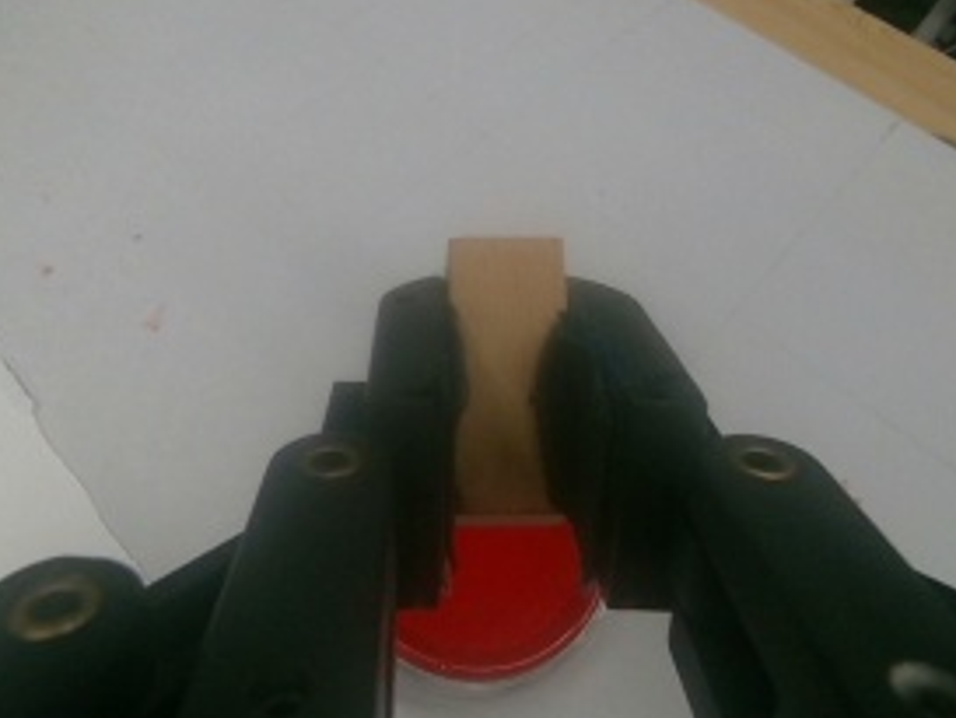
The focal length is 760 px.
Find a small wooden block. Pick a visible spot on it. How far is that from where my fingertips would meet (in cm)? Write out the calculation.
Where the fingertips would meet: pixel (500, 366), depth ≈ 11.2 cm
Small wooden block: pixel (506, 271), depth ≈ 9.6 cm
Forward = object depth - fingertip depth = 9.6 - 11.2 = -1.6 cm
Right of the fingertips ≈ -0.1 cm
Down from the fingertips ≈ -1.3 cm
Total distance = √(forward² + right² + down²) = √((-1.6)² + (-0.1)² + (-1.3)²) = 2.1 cm
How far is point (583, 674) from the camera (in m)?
0.205
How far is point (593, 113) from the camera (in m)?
0.324
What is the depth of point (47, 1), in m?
0.330
